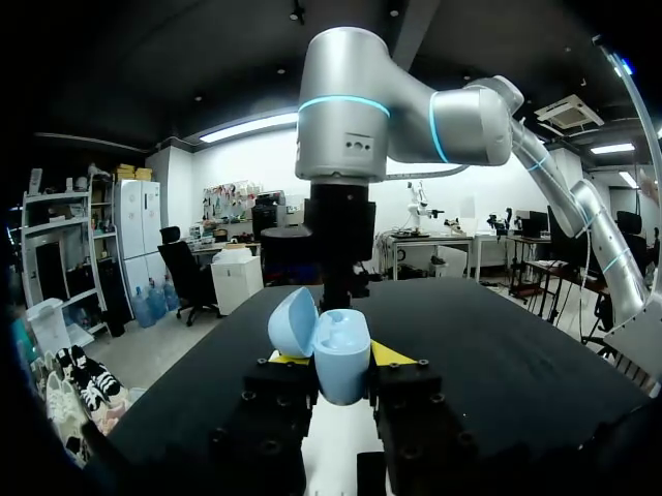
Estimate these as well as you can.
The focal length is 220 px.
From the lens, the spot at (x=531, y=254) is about 242.6 cm away.
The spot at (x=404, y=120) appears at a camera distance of 18.1 cm.
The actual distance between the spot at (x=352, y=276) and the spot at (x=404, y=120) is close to 16.6 cm.
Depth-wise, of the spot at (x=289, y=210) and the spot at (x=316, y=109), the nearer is the spot at (x=316, y=109).
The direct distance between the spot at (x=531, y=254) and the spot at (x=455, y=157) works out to 350.0 cm.
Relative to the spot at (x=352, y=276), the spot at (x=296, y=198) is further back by 281.1 cm.
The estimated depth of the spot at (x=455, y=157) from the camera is 18.3 cm.
